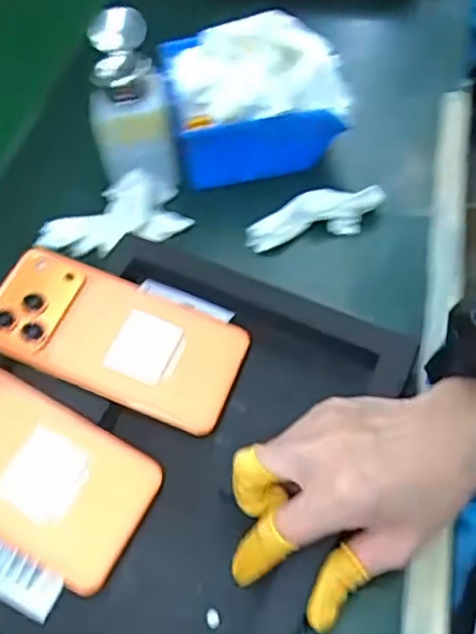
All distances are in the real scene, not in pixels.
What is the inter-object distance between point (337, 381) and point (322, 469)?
0.350ft

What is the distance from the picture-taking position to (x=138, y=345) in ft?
1.359

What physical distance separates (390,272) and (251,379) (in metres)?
0.148

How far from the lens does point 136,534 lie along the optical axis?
370 mm

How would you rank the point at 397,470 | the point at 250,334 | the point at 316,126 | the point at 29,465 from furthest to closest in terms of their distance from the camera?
the point at 316,126 > the point at 250,334 > the point at 29,465 > the point at 397,470

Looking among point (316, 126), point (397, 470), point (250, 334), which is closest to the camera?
point (397, 470)

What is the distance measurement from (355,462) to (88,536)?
0.152 m

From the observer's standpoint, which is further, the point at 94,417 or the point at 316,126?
the point at 316,126

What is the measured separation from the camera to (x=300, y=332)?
1.403ft

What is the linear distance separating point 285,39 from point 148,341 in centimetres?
26.3

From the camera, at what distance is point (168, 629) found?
13.58 inches

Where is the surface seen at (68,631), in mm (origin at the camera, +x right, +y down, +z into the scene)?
(-88, 162, 345)

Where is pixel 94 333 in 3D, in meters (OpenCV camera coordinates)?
(-0.090, 0.010, 0.414)

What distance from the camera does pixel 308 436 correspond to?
0.334 metres

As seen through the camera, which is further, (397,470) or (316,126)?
(316,126)

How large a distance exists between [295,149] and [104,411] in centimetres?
24.9

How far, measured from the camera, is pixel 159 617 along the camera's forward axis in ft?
1.142

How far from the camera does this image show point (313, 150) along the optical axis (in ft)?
1.656

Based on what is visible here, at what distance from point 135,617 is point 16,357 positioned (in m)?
0.164

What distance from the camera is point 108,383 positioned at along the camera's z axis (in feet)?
1.312

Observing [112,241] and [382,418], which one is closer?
[382,418]

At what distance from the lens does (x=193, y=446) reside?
0.391 meters

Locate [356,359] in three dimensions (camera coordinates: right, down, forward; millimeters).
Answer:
(75, 27, 419)
